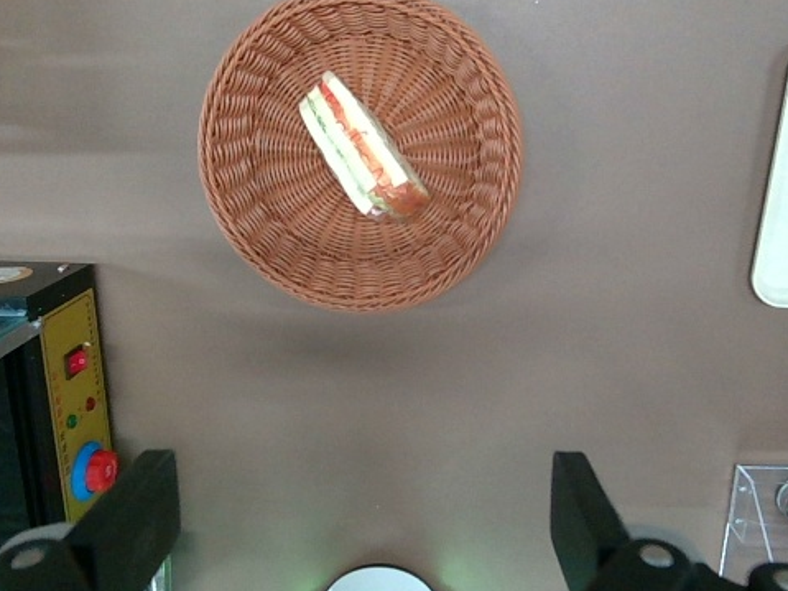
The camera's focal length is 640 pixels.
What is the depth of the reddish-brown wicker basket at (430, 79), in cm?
57.4
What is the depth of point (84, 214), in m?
0.650
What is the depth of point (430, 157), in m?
0.613
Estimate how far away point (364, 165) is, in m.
0.520
